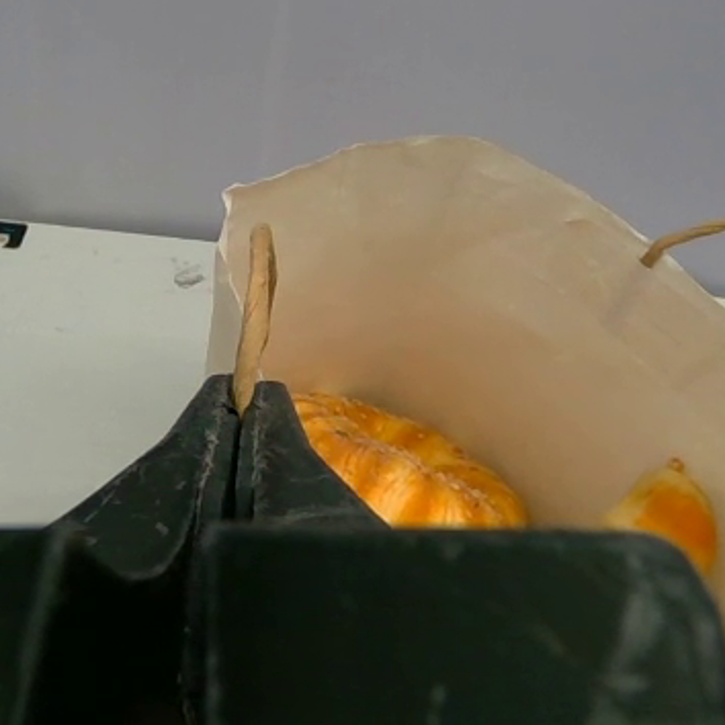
- How much space is there between your fingertips and the ridged orange loaf seen at 406,461? Measure in mm.
= 222
